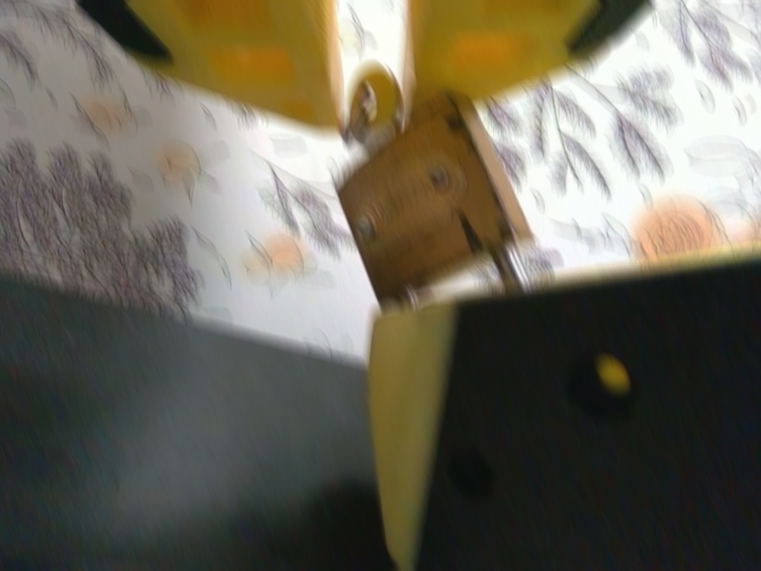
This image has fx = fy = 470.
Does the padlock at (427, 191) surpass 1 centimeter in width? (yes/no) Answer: yes
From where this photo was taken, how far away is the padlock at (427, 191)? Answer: approximately 7.5 centimeters
